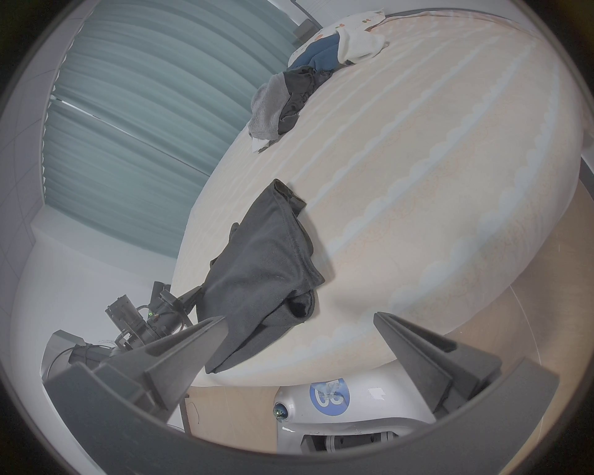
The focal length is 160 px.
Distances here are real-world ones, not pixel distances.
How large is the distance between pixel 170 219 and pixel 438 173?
8.113 feet

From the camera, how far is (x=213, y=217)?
571mm

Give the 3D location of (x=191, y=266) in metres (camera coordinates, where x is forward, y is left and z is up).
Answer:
(0.587, 0.434, -0.120)

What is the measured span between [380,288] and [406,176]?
10.5 cm

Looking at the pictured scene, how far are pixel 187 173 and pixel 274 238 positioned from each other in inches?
73.42

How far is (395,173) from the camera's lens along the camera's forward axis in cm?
13.8

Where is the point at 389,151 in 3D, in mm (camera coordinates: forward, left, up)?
(149, -102, 94)

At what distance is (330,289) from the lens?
148 mm

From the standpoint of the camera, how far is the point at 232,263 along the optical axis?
261 millimetres

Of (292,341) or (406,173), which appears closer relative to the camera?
(406,173)

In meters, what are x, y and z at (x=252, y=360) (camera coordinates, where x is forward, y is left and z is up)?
(0.187, 0.061, -0.170)

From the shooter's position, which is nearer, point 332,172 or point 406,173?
point 406,173

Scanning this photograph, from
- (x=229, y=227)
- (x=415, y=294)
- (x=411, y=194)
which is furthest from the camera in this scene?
(x=229, y=227)

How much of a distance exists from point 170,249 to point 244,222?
8.849 ft

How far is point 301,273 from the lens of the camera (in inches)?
6.23

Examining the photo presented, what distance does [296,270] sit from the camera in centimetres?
16.5

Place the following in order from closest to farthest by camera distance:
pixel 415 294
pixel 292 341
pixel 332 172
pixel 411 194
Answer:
pixel 415 294 < pixel 411 194 < pixel 292 341 < pixel 332 172

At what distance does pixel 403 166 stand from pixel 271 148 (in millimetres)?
355

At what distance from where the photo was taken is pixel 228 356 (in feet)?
0.685

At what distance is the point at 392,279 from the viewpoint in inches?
4.43

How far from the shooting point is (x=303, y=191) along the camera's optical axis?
23.1 centimetres

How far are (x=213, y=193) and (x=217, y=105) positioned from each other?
3.456ft

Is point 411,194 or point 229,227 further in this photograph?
point 229,227
